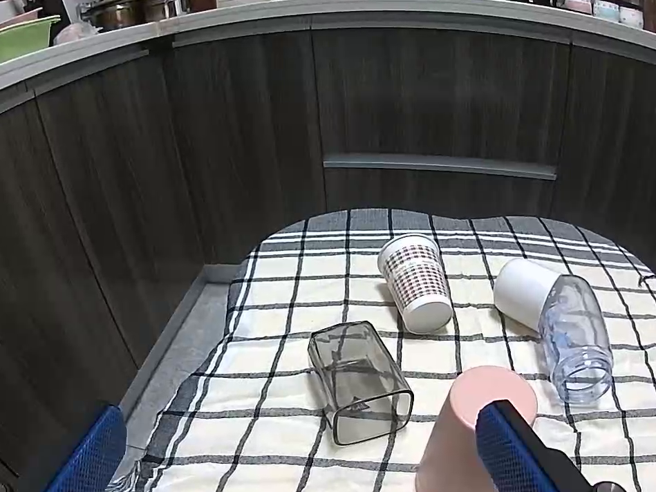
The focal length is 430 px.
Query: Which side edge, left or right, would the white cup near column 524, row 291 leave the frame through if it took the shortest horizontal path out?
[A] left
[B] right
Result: [B] right
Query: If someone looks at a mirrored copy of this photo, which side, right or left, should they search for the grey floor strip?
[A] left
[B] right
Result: [B] right
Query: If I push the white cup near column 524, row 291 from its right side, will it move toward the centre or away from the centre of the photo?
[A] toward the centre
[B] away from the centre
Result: [A] toward the centre
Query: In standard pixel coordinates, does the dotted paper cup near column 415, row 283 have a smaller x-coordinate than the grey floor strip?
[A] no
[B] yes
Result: [A] no
